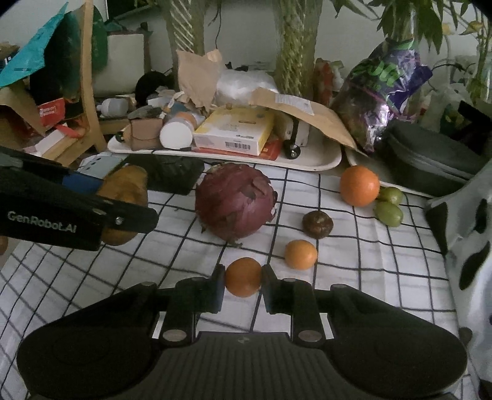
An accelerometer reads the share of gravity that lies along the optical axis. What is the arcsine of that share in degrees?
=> 43 deg
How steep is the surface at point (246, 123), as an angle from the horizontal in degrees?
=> 6 deg
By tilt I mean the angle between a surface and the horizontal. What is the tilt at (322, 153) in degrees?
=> 13 deg
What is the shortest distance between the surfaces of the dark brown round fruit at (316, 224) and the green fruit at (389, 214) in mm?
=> 70 mm
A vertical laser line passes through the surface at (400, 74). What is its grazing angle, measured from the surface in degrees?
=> 14 deg
